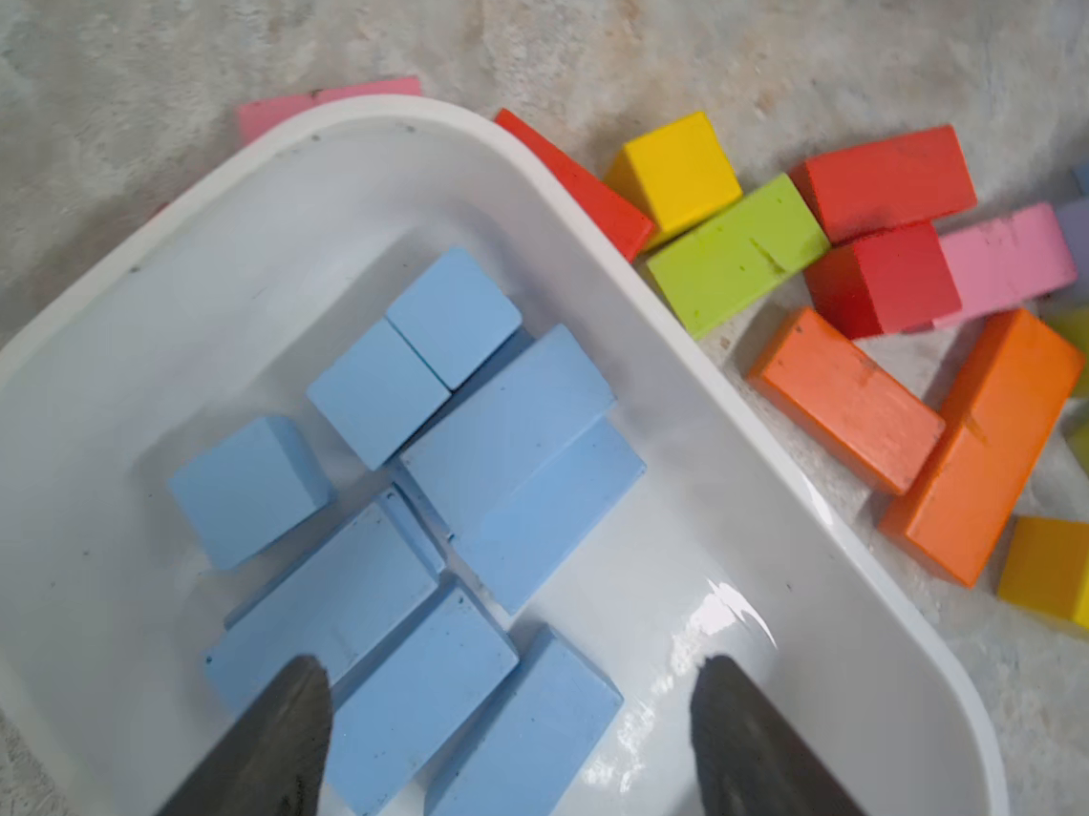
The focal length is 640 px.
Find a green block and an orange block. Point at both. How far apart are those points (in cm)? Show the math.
Green block: at (760, 241), depth: about 21.3 cm
Orange block: at (1021, 372), depth: about 21.5 cm
Gap across the image: about 9.8 cm
Depth gap = 21.5 - 21.3 = 0.2 cm
Distance = sqrt(gap across the image^2 + depth gap^2) = sqrt(9.8^2 + 0.2^2) = 9.8 cm
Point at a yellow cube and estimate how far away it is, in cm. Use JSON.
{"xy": [1078, 575], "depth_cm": 19.7}
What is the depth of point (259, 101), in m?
0.20
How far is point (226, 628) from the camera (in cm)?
17.3
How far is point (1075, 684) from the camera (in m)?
0.22
